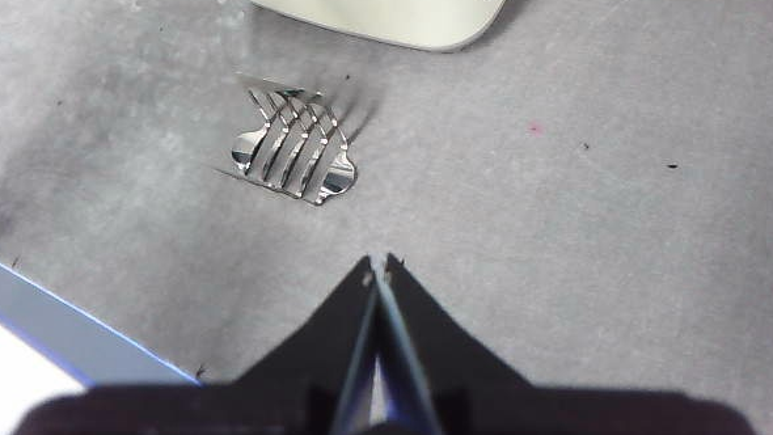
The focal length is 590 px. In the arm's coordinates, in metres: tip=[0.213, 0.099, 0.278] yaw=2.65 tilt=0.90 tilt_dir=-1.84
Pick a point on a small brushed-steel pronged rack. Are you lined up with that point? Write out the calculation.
Small brushed-steel pronged rack: at (291, 157)
Going straight down, the gripper lands at: (496, 419)
Offset right in the picture ≈ -0.145 m
Offset up in the picture ≈ 0.193 m
Picture right, in the arm's axes = (cos(yaw), sin(yaw)) = (cos(2.65), sin(2.65)) = (-0.882, 0.472)
Picture up, in the arm's axes = (-sin(yaw), cos(yaw)) = (-0.472, -0.882)
Move = offset right * picture right + offset up * picture up = -0.145 * (-0.882, 0.472) + 0.193 * (-0.472, -0.882) = (0.037, -0.239) m
Target = tip + move = (0.213, 0.099) + (0.037, -0.239) = (0.250, -0.140) m
Length of the move = sqrt(0.037^2 + (-0.239)^2) = 0.242 m
Lined up (within 0.02 m)? 0.242 >= 0.02, so no
